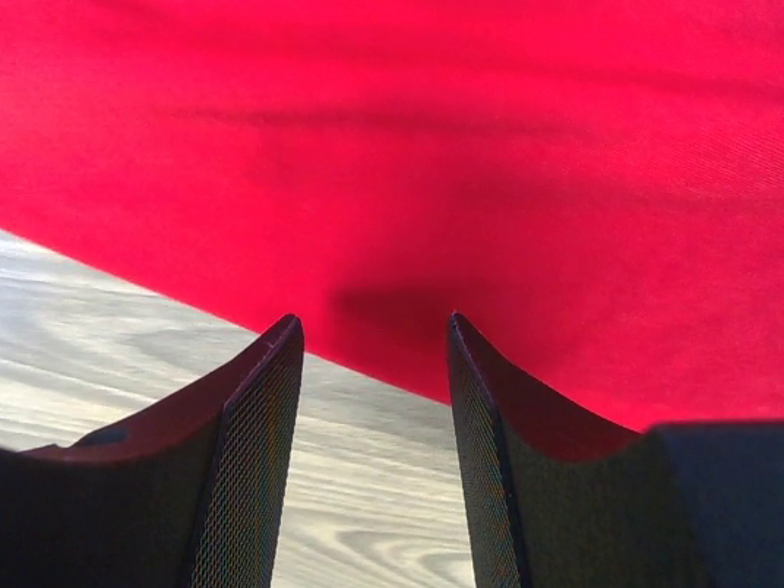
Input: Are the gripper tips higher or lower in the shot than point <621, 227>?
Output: Lower.
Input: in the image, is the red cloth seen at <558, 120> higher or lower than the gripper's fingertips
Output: Higher.
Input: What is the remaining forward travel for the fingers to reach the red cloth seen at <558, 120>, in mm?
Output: Roughly 25 mm.
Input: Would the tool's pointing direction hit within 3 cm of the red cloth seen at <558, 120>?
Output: No.
